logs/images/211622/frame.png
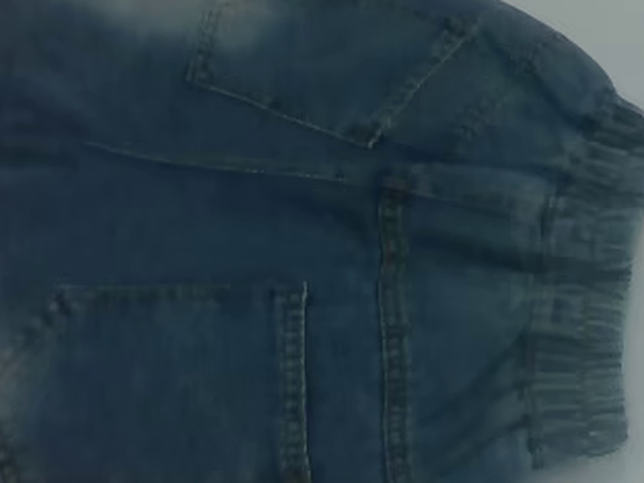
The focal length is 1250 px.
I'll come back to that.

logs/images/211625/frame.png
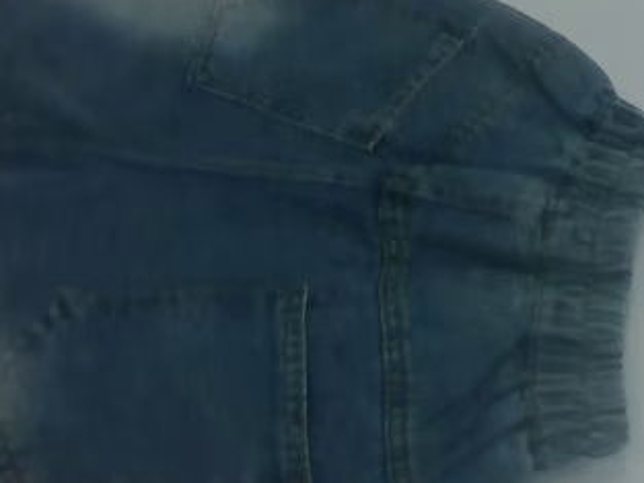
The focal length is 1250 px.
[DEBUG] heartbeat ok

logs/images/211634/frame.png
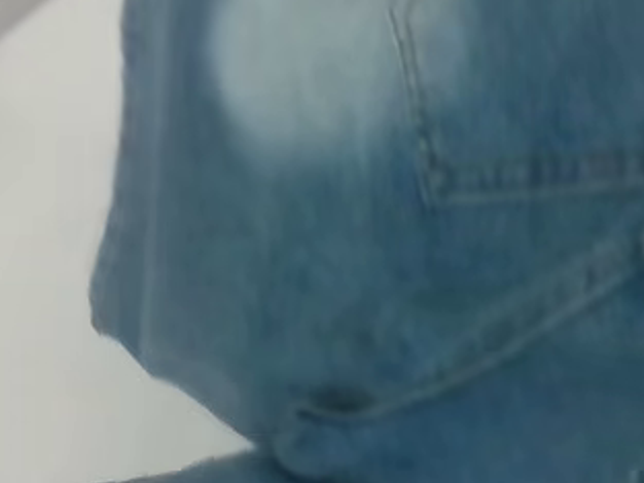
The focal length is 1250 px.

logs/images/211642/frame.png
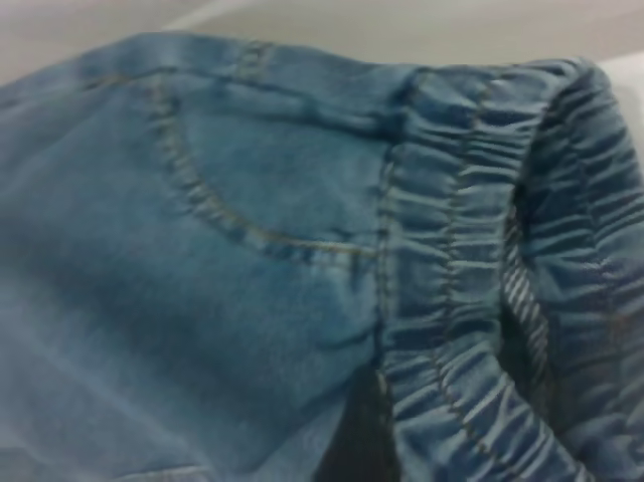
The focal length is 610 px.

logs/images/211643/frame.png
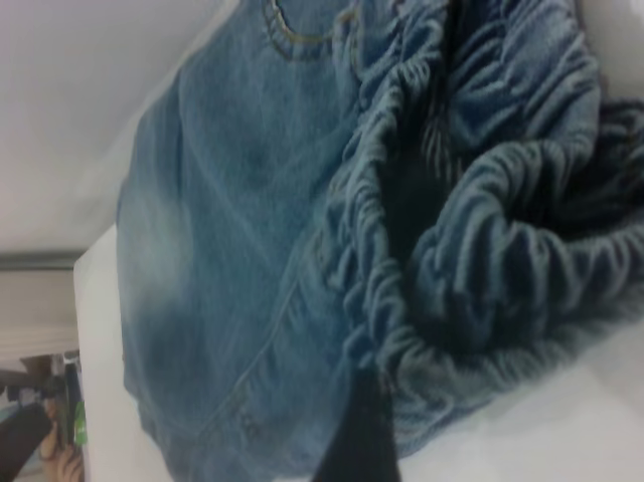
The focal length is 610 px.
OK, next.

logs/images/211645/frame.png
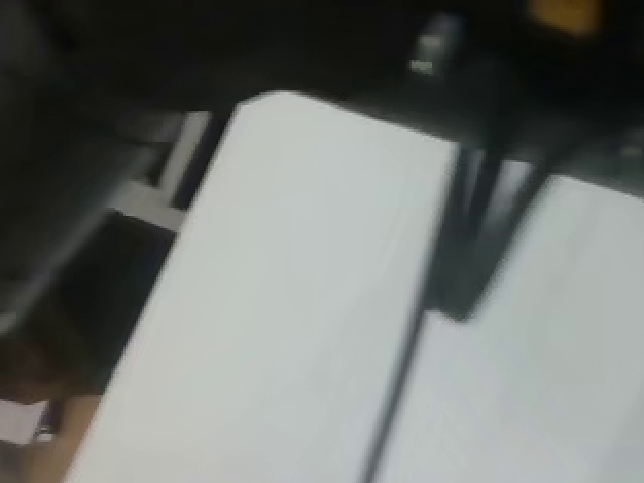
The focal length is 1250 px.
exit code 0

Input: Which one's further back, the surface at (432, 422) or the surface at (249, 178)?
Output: the surface at (249, 178)
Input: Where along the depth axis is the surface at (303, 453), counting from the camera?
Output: 651mm
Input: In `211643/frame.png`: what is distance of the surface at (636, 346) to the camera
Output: 167mm
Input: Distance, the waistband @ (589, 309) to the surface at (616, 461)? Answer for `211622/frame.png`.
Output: 70mm
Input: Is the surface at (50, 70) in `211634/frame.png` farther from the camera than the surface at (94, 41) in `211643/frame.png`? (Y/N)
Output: Y
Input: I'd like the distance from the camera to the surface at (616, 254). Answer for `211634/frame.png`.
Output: 334mm
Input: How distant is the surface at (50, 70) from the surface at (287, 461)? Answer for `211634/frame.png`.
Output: 403mm
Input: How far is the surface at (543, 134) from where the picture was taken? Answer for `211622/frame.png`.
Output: 636mm
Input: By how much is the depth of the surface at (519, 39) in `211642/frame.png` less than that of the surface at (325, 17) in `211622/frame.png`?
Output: 441mm
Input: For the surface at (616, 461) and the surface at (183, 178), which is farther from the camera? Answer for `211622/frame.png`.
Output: the surface at (183, 178)
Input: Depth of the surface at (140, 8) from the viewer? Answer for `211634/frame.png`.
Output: 639mm
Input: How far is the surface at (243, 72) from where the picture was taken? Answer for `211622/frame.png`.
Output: 671mm
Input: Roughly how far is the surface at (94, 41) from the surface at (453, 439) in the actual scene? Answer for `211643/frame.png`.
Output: 316mm
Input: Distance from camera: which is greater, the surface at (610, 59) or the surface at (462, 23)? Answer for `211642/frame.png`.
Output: the surface at (462, 23)
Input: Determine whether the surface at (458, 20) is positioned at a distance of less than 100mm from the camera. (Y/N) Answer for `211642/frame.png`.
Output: N
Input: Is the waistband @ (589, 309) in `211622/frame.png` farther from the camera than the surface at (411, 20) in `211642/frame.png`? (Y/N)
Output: Y
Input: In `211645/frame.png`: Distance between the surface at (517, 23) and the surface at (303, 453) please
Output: 403mm
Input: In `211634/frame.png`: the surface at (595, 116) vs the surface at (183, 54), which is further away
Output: the surface at (183, 54)
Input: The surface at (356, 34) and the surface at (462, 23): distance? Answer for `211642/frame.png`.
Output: 58mm
